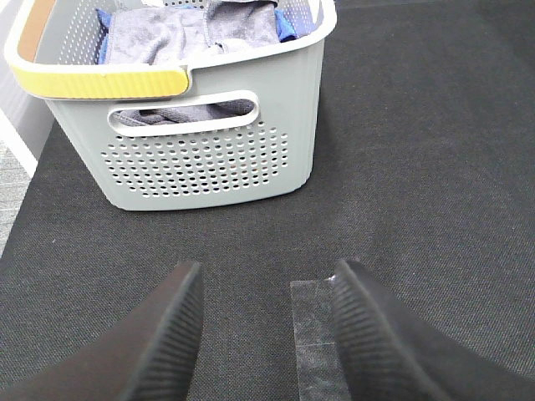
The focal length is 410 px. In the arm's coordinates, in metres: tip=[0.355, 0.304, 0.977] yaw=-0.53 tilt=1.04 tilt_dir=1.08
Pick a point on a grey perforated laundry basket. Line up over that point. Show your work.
Grey perforated laundry basket: pixel (210, 154)
Spot straight below the gripper: below the image
Gap right in the image: about -0.058 m
Gap up in the image: about 0.204 m
Image right, in the arm's axes = (cos(yaw), sin(yaw)) = (cos(-0.53), sin(-0.53)) = (0.863, -0.506)
Image up, in the arm's axes = (-sin(yaw), cos(yaw)) = (0.506, 0.863)
Move = gap right * image right + gap up * image up = -0.058 * (0.863, -0.506) + 0.204 * (0.506, 0.863) = (0.053, 0.205) m
Target = tip + move = (0.355, 0.304) + (0.053, 0.205) = (0.408, 0.509) m
Length of the move = sqrt(0.053^2 + 0.205^2) = 0.212 m
Already lined up (within 0.02 m)? 0.212 >= 0.02, so no
